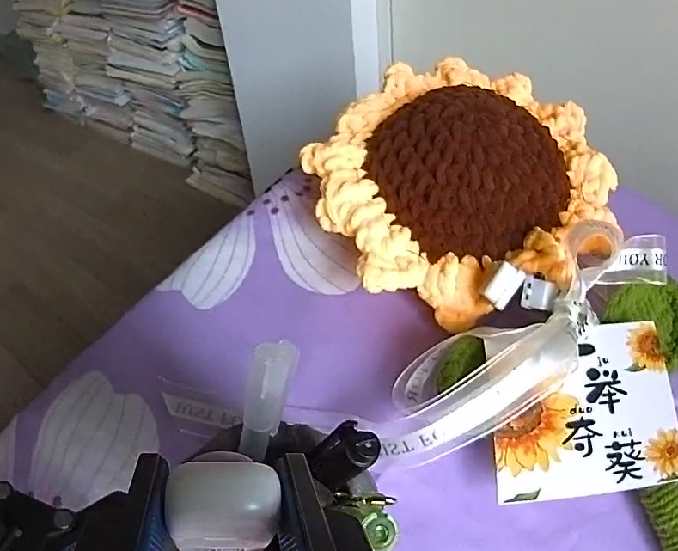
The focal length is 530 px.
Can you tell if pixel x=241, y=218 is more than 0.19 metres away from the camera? yes
